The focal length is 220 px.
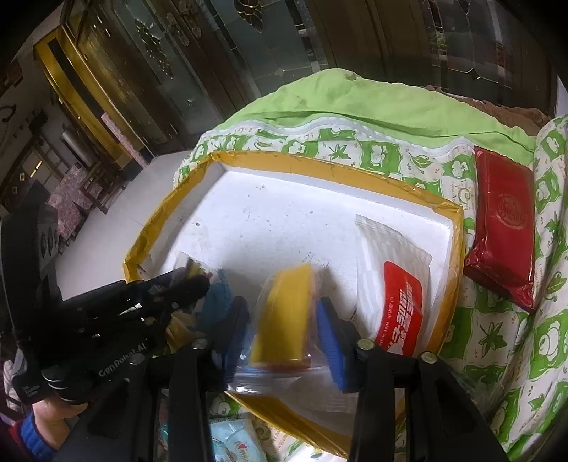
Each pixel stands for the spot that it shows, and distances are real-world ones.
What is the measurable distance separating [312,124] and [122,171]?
2694 millimetres

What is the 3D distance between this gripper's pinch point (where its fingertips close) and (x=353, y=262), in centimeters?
7.3

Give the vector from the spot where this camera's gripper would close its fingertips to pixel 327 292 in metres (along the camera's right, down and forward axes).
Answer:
(0.035, 0.000, 0.036)

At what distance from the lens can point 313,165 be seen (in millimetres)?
194

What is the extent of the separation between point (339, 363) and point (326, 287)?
3.90 inches

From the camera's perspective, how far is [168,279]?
0.166 m

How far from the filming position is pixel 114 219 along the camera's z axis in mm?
1729

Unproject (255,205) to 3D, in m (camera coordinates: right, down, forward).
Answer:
(-0.029, -0.045, 0.239)

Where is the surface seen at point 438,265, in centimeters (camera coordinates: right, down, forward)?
(12.1, 1.5, 13.6)

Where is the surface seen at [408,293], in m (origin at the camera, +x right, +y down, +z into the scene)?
(0.074, 0.028, 0.110)

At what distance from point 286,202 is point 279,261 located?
0.067 meters

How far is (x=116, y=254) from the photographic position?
136.8 cm

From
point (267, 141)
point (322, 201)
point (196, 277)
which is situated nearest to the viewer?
point (196, 277)

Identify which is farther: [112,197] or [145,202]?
[112,197]

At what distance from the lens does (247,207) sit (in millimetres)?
242

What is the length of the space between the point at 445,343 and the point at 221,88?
1.421m

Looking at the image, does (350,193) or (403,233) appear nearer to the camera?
(403,233)

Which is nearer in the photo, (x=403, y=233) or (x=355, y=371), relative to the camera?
(x=355, y=371)

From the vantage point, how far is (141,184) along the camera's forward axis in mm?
1853

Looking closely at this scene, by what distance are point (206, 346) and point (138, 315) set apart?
6.5 cm

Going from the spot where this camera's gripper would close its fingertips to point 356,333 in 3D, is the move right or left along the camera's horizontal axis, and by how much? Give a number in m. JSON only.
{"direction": "right", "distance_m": 0.031}

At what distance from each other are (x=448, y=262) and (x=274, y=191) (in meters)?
0.186

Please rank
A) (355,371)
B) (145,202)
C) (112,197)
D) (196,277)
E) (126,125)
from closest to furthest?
(355,371) < (196,277) < (145,202) < (126,125) < (112,197)

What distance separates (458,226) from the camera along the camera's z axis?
119mm

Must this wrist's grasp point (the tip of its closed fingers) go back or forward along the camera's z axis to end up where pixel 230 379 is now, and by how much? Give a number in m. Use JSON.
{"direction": "back", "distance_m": 0.059}

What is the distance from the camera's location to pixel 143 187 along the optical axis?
176.0cm

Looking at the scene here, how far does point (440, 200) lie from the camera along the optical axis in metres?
0.134
